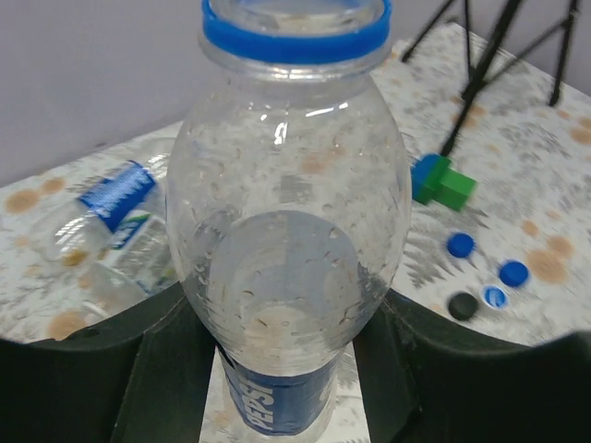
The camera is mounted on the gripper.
Depth estimate for the spot at (527, 230), please. In centimeters, please. Return JSON.
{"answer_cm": 45.3}
Along the viewing direction, how far away is the spot at (556, 198)? In centimeters, please. Return JSON.
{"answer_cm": 48.4}
Please tell me the depth of the spot at (279, 238) as seen from the camera. In centimeters, please. Return JSON.
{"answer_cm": 7.6}
Q: distance between the spot at (113, 297) and the spot at (156, 313)? In centimeters, please. Return JSON.
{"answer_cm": 29.0}
Give me the depth of the spot at (49, 71). In centimeters, please. Return JSON.
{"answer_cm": 42.5}
At what distance from the camera does the spot at (156, 313) appear? In centimeters, please. Return JSON.
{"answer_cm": 8.9}
Which one is farther, camera-wise: the spot at (499, 174) or the spot at (113, 297)? Return JSON.
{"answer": "spot at (499, 174)"}
